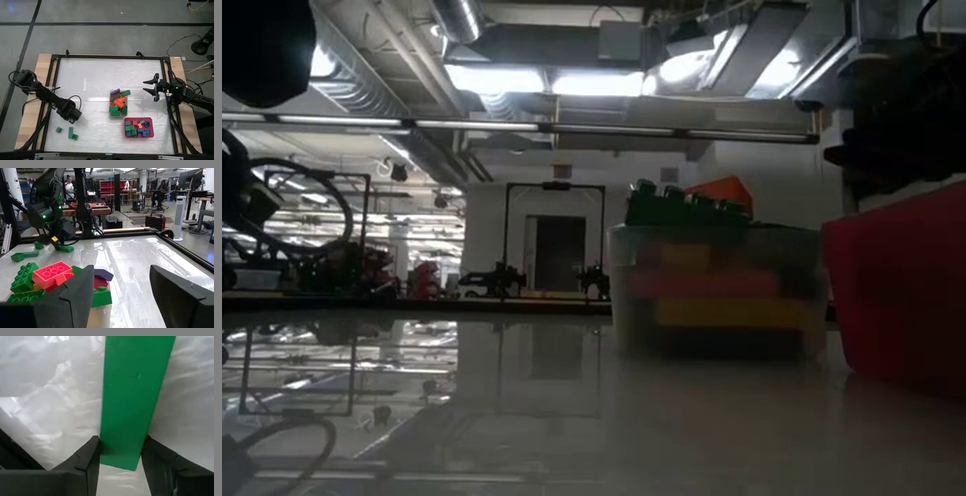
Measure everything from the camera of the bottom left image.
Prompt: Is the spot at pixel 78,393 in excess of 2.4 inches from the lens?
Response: yes

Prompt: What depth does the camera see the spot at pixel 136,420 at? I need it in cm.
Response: I'd say 8.5 centimetres.

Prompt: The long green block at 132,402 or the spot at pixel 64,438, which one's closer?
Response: The closer one is the long green block at 132,402.

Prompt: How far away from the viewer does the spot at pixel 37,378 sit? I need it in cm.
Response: Maybe 10.3 centimetres.

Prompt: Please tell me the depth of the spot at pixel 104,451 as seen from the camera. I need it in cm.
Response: Maybe 10.1 centimetres.

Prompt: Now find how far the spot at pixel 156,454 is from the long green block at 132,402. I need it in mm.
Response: They're about 30 millimetres apart.

